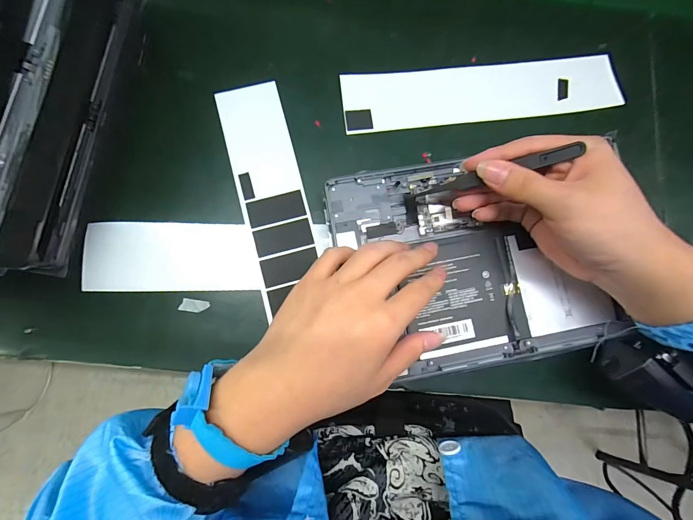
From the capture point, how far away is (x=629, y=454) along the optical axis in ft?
2.94

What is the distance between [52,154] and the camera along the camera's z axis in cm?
21.9

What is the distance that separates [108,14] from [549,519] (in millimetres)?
498

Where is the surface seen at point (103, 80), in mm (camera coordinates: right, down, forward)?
(-206, -152, 284)

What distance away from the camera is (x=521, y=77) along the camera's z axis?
0.33 meters

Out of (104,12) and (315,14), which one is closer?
(104,12)

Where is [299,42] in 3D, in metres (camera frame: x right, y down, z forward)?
(-0.046, -0.209, 0.324)

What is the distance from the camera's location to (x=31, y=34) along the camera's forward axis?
0.661ft

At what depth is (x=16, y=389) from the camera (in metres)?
0.95

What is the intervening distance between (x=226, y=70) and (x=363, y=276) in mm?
248

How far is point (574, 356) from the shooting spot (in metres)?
0.27

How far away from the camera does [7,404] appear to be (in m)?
0.94

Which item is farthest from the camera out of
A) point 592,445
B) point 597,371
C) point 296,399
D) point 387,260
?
point 592,445

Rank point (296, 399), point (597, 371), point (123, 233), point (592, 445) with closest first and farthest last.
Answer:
point (296, 399) → point (597, 371) → point (123, 233) → point (592, 445)

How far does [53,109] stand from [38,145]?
0.086 ft

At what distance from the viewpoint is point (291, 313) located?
21.7 centimetres

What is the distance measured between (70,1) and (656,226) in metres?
0.39

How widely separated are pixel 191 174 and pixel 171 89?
0.09m

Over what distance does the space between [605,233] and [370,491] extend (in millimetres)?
258

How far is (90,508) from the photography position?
0.714 ft

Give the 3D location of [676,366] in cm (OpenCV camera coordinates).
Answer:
(22.8, 7.4, 23.2)

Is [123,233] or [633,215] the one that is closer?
[633,215]

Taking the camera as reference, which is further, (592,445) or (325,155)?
(592,445)
